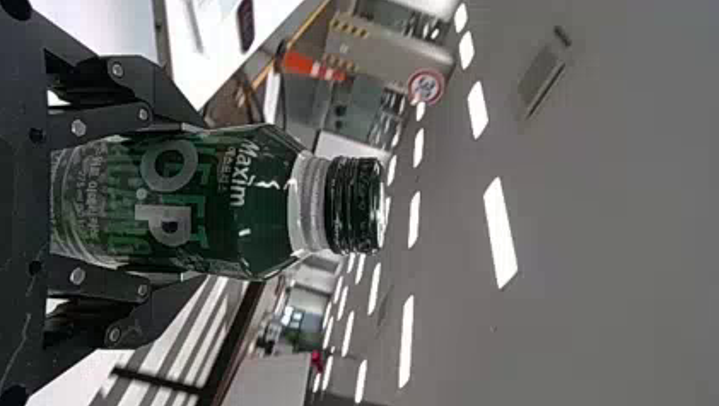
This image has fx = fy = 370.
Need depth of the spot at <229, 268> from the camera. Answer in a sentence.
The spot at <229, 268> lies at roughly 13 cm from the camera.
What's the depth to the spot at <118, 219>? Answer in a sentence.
The spot at <118, 219> sits 13 cm from the camera.
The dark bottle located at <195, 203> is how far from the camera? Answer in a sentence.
From the viewpoint of this photo, the dark bottle located at <195, 203> is 13 cm away.
